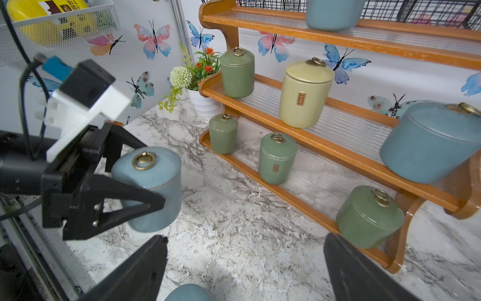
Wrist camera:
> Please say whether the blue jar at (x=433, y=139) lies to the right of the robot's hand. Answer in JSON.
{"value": true}
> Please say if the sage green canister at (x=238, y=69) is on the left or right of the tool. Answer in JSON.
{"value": "left"}
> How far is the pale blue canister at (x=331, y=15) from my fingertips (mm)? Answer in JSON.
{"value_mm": 279}
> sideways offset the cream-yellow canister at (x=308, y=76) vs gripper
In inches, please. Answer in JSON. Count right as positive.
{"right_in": 3.8}
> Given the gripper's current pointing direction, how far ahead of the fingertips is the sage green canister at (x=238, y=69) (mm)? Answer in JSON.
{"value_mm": 310}
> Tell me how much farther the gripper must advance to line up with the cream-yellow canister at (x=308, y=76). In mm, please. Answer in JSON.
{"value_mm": 216}
